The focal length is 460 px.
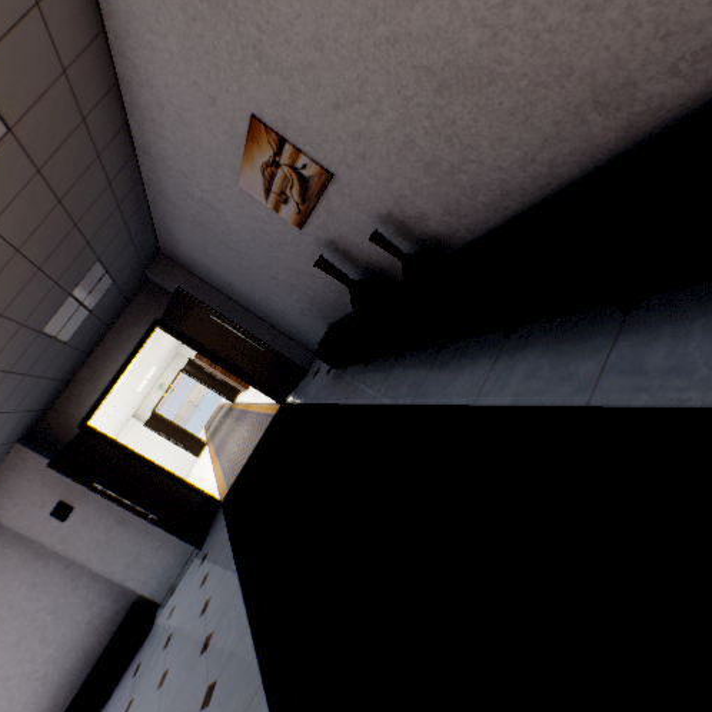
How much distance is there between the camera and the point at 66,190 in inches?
136

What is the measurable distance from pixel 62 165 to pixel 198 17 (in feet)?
5.40

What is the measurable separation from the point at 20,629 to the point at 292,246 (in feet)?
22.2

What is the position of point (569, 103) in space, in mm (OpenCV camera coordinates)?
(815, -975, 1812)

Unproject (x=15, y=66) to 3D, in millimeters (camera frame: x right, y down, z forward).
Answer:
(-1821, -1546, 2293)

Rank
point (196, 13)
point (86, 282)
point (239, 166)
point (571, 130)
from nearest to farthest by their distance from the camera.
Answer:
1. point (571, 130)
2. point (196, 13)
3. point (239, 166)
4. point (86, 282)

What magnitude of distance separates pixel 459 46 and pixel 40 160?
2800 millimetres

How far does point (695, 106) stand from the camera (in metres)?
1.62

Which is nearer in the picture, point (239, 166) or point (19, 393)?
point (239, 166)

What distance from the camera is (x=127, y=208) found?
4787 millimetres

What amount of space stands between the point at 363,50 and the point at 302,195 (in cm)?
138

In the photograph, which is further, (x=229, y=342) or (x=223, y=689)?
(x=229, y=342)

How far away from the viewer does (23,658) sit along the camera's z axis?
245 inches

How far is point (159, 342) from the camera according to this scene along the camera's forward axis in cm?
1229

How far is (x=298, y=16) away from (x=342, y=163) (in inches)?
34.3

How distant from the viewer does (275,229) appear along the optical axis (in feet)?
13.6

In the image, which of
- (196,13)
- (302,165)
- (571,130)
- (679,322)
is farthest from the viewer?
(302,165)

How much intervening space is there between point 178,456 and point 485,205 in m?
17.3

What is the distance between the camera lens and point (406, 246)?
10.8ft

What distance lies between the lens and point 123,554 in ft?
21.1

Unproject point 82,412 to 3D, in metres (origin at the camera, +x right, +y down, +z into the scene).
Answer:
(-4.22, 0.86, 6.76)

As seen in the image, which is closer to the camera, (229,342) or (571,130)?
(571,130)

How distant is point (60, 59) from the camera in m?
2.57
